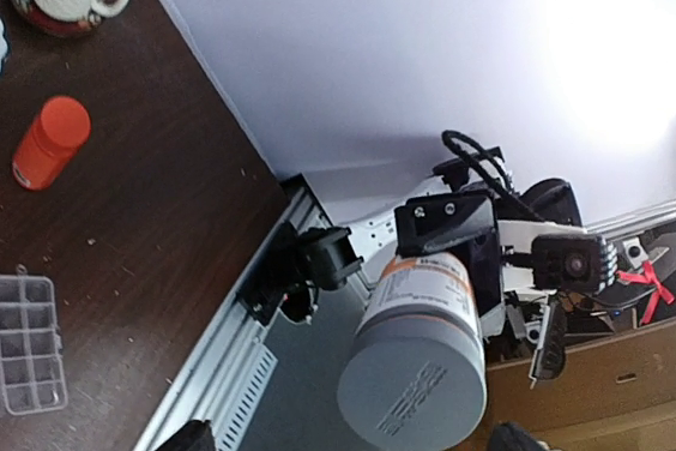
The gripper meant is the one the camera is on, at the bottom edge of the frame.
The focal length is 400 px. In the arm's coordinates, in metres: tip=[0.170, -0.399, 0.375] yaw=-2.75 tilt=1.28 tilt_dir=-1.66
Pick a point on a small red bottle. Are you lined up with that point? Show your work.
Small red bottle: at (56, 134)
Where the gripper would land, going straight down: (19, 415)
Gap right in the picture ≈ -0.078 m (as if seen from straight overhead; perspective puts the point's pixel right of the landing spot)
Gap up in the picture ≈ 0.219 m
Picture right, in the arm's axes = (cos(yaw), sin(yaw)) = (cos(-2.75), sin(-2.75)) = (-0.924, -0.382)
Picture up, in the arm's axes = (-sin(yaw), cos(yaw)) = (0.382, -0.924)
Move = gap right · picture right + gap up · picture up = -0.078 · (-0.924, -0.382) + 0.219 · (0.382, -0.924) = (0.156, -0.173) m
New position = tip + move = (0.170, -0.399) + (0.156, -0.173) = (0.326, -0.572) m
Length of the move = √(0.156² + (-0.173)²) = 0.233 m
Lined up (within 0.02 m)? 0.233 ≥ 0.02, so no
